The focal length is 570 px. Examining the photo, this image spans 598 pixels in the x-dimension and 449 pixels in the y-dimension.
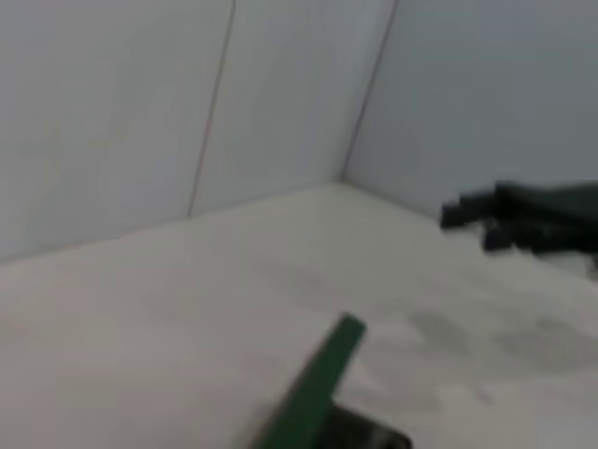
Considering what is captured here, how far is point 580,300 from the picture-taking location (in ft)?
2.273

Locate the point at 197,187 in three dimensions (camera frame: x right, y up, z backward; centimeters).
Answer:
(-9.9, 4.1, -59.1)

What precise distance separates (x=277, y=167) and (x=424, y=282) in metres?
0.238

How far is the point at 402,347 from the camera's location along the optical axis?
0.470 meters

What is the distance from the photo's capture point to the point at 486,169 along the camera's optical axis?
803 millimetres

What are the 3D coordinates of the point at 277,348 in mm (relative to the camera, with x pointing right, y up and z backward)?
(-11, -88, -415)

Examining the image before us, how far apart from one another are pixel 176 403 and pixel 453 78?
631 mm

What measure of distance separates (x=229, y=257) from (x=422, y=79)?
44.4 cm

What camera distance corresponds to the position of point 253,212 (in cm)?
67.3

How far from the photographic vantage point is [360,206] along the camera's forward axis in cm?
81.9

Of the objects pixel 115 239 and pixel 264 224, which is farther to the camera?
pixel 264 224

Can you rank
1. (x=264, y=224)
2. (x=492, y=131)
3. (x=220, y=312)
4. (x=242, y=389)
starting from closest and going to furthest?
(x=242, y=389) < (x=220, y=312) < (x=264, y=224) < (x=492, y=131)

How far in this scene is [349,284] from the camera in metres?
0.553

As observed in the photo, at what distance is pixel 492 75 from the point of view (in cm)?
77.7

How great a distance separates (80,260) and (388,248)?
0.361 metres

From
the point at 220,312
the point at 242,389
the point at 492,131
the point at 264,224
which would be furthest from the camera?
the point at 492,131

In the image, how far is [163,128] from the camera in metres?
0.509

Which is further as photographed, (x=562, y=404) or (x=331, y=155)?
(x=331, y=155)

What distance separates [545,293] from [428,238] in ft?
0.512

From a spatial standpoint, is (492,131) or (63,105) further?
(492,131)

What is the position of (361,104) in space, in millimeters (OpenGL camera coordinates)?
(103, 186, -862)

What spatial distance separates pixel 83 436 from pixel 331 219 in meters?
0.475

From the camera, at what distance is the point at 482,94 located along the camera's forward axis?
2.581 ft
